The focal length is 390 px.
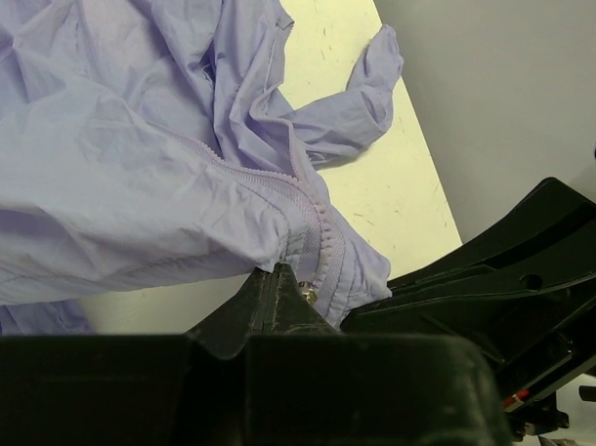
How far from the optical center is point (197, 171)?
0.16m

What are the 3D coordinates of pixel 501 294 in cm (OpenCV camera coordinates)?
(8.7, 3.1, 16.5)

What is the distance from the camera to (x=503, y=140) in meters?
0.62

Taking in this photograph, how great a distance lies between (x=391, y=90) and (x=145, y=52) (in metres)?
0.37

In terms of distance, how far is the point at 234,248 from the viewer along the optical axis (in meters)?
0.14

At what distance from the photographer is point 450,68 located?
25.97 inches

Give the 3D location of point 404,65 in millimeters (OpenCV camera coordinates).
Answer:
(197, -289, 712)

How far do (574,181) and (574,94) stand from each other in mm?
123

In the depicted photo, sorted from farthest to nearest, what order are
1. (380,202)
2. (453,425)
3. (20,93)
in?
(380,202), (20,93), (453,425)

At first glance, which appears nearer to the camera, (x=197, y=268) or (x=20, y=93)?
(x=197, y=268)

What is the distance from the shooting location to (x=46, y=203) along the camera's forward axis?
152mm

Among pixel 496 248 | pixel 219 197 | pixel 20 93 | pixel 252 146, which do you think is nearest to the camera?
pixel 219 197

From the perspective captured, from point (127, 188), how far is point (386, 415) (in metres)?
0.16

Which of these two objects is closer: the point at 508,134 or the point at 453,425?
the point at 453,425

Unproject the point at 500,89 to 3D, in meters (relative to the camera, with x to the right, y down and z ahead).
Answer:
(0.320, -0.212, 0.613)

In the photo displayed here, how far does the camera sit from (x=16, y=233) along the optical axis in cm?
16.1

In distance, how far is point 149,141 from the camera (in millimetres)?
168

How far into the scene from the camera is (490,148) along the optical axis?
0.64 m

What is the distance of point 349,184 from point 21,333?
386 mm

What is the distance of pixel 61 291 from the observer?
17.7cm

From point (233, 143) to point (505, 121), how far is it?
1.569 feet

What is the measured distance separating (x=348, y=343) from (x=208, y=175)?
140 millimetres

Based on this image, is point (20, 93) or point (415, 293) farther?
point (20, 93)
